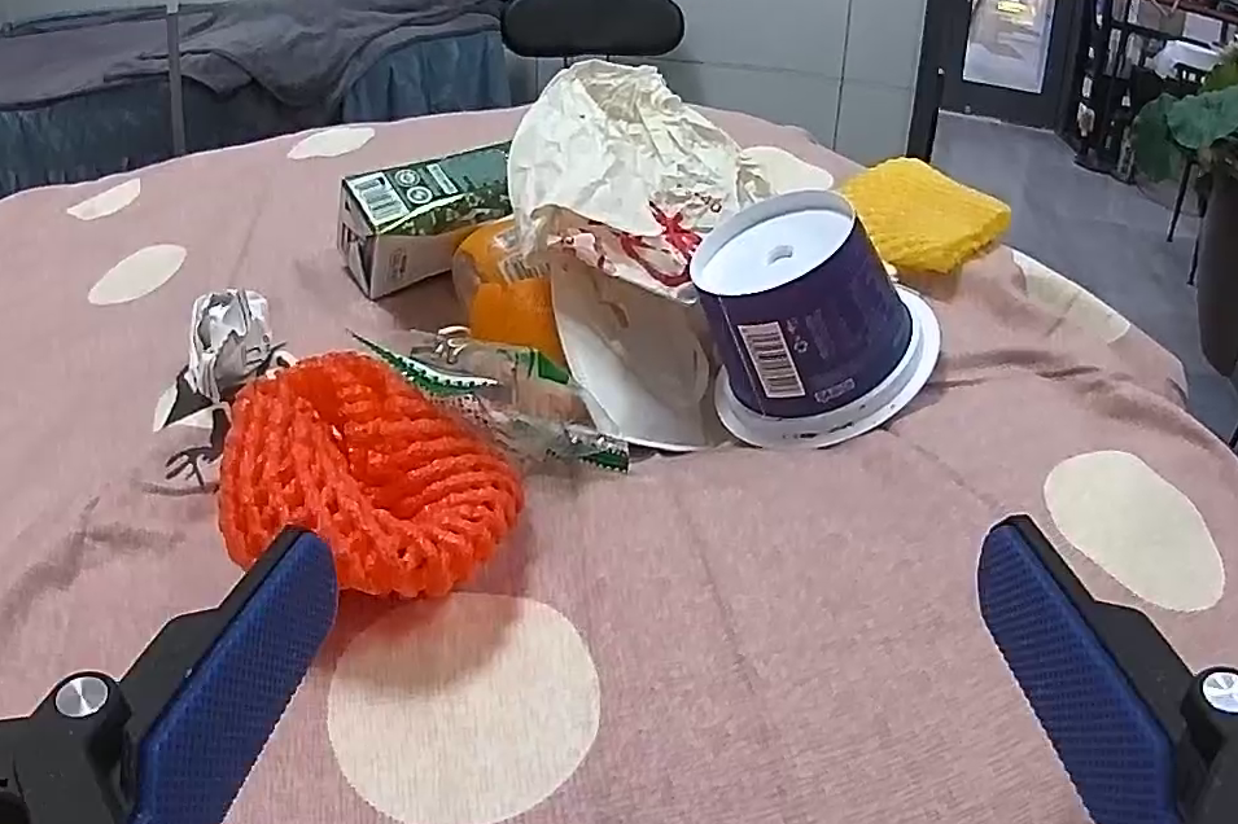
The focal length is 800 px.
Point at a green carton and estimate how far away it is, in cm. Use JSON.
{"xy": [418, 213], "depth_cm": 35.4}
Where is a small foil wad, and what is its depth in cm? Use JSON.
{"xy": [227, 333], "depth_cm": 25.9}
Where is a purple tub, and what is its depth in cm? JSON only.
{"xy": [800, 329], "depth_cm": 26.0}
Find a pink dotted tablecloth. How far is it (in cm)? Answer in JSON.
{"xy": [659, 793], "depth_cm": 14.6}
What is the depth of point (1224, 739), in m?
0.055
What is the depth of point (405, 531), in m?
0.173
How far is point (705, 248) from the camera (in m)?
0.299
